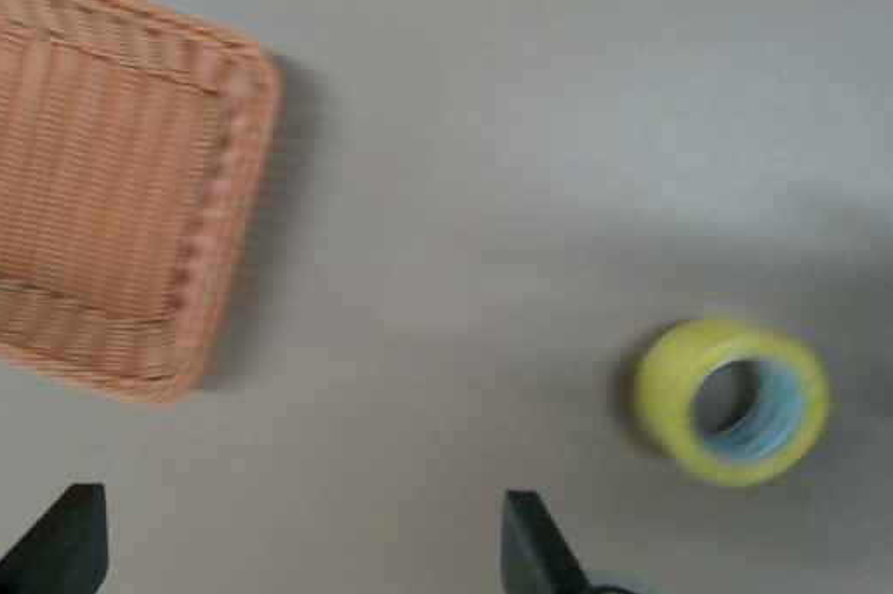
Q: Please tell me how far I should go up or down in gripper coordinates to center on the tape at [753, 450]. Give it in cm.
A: down 9.3
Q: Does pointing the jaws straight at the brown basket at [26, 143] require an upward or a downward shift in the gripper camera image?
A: up
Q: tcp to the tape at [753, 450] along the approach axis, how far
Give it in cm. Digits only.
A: 30.7
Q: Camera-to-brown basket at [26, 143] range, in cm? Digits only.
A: 47.4
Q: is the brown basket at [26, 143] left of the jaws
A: yes
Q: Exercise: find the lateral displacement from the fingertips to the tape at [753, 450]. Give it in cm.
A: right 30.0
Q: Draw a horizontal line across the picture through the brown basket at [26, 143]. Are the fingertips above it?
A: no
